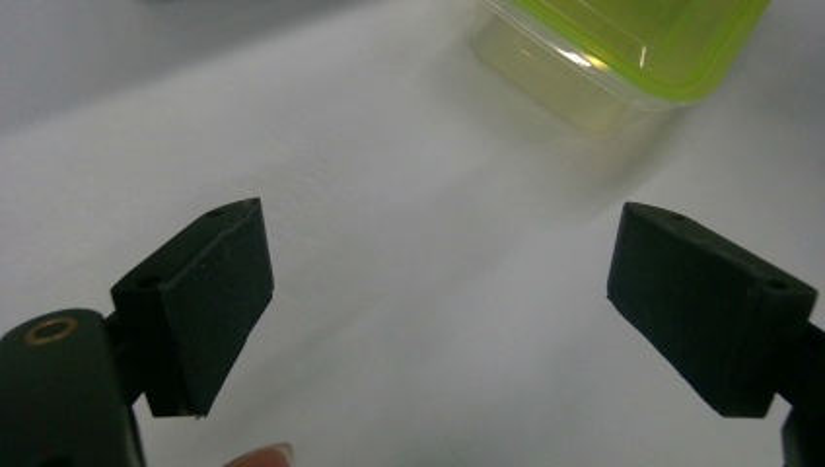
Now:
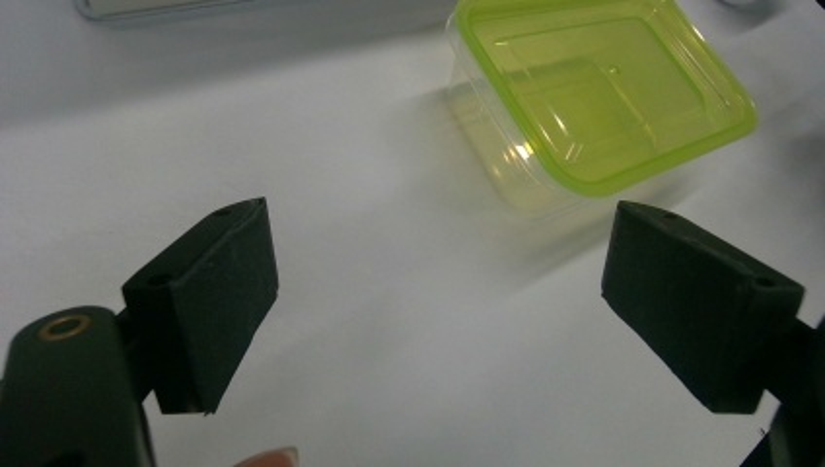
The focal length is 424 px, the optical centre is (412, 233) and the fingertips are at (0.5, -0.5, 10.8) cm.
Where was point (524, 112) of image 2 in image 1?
[577, 27]
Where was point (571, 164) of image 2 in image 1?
[652, 70]
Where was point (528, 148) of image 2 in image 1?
[600, 65]
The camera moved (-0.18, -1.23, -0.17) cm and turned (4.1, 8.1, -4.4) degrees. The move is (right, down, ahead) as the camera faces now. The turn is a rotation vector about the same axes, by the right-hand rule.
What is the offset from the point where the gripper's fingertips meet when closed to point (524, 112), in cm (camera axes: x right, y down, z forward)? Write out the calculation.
Same point in image 1: (577, 27)
Lens distortion: small
Without the rotation = (577, 27) rotated by (-4.1, -8.1, 4.4) degrees = (520, 81)
Shift in y = 81 - 112 = -31 px
Pixels from centre = 81 - 233 = -152 px
Depth = (focal length * move down - pixels from centre * move ahead) / shift = (424 * (-1.23) - (-152) * (-0.17)) / (-31) = (-521.52 - 25.84) / (-31) = -547.36 / (-31) = 17.7 cm
Right of the camera = (x - centre x) * depth / focal length = (524 - 412) * 17.7 / 424 = 4.7 cm
Down from the camera = (y - centre y) * depth / focal length = (112 - 233) * 17.7 / 424 = -5.1 cm
Offset = (right, down, depth) - fingertips = (4.7, -5.1, 17.7) - (0.5, -0.5, 10.8) = (4.2, -4.6, 6.9) cm
Would the fingertips close on that exact spot? no
